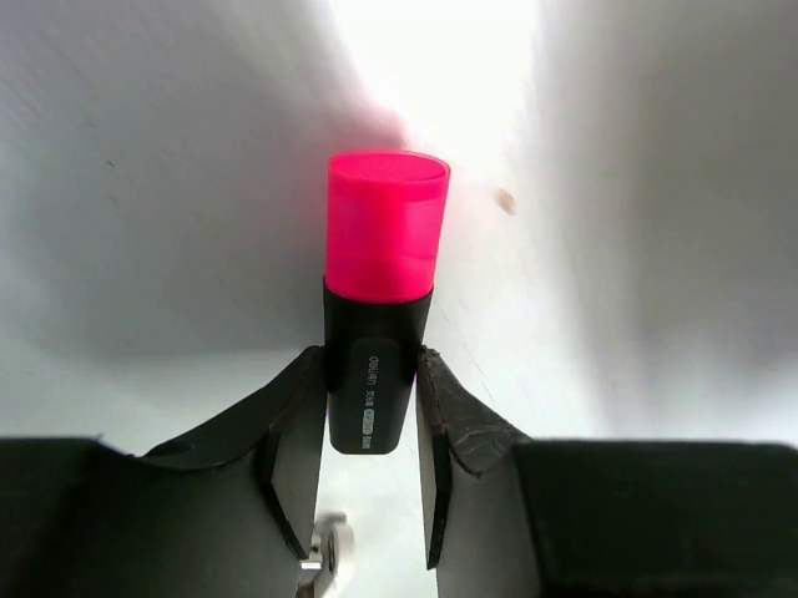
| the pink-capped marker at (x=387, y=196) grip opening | 27 millimetres |
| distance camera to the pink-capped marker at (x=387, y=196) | 101 millimetres |
